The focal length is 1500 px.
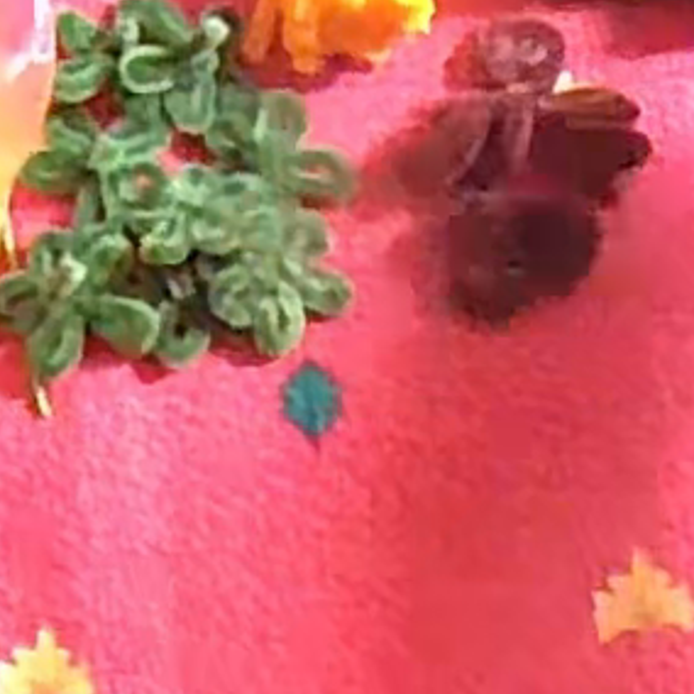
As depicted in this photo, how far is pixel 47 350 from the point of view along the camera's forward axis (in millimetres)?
422

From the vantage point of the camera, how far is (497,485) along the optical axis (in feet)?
1.406

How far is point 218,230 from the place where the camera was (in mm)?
420

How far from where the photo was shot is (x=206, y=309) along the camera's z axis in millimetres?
426

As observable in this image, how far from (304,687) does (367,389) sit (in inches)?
3.30

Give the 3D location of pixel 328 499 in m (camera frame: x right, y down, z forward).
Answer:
(-0.006, 0.042, 0.423)

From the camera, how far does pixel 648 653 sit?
41.6 cm

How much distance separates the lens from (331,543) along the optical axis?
419mm

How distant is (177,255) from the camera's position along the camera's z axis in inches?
16.40

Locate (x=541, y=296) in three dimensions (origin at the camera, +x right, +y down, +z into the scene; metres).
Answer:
(0.056, -0.015, 0.443)

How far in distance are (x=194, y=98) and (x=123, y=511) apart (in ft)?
0.404

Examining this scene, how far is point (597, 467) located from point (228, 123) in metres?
0.144

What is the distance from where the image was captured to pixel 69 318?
42.0 cm

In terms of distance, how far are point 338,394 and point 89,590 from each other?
88 millimetres

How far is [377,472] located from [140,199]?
0.103 m

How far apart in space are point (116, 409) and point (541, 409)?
0.120m

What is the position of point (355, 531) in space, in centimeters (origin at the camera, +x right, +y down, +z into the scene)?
(0.2, 5.1, 42.1)

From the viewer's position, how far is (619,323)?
0.444 m
